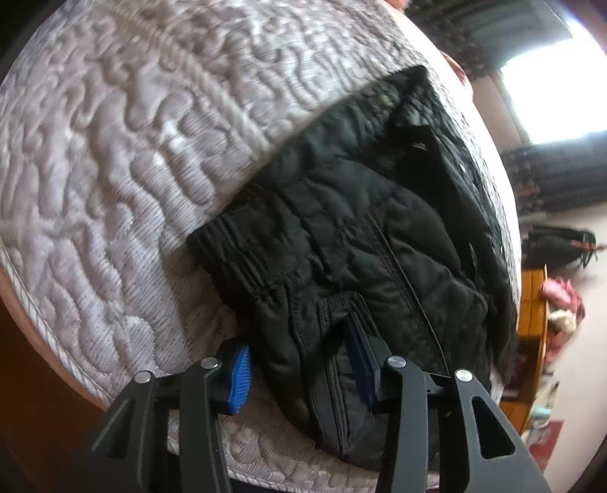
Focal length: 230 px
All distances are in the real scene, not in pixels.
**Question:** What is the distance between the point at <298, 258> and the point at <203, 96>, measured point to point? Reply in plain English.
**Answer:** It comes to 4.0 inches.

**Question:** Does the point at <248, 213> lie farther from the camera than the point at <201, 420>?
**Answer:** Yes.

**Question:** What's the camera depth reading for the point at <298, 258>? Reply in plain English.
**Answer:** About 4.2 inches from the camera.

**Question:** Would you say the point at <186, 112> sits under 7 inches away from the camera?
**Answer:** Yes.

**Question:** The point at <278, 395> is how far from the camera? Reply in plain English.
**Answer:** I'd say 3.8 inches.

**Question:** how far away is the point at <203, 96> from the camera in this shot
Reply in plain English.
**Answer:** Around 3.7 inches.

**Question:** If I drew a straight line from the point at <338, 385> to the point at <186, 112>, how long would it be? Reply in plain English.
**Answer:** I'd say 6.2 inches.

